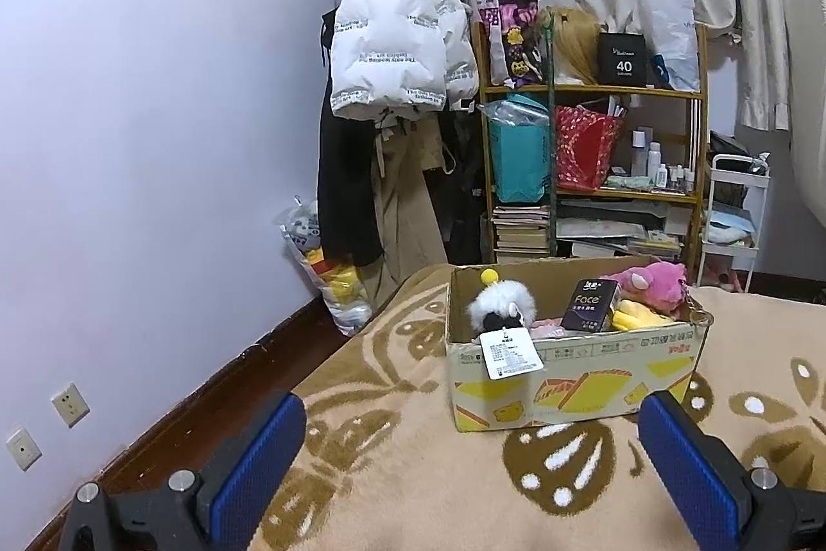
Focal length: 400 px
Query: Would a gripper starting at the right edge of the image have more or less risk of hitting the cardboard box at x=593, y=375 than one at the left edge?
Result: more
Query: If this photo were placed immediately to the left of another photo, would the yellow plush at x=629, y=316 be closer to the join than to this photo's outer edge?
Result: yes
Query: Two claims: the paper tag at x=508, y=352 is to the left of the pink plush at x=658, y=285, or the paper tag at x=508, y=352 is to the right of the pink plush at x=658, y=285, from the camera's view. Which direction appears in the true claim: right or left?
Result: left
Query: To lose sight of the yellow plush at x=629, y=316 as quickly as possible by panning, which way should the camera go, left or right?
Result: left
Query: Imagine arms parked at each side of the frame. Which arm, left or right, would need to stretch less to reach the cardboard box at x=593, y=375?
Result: right
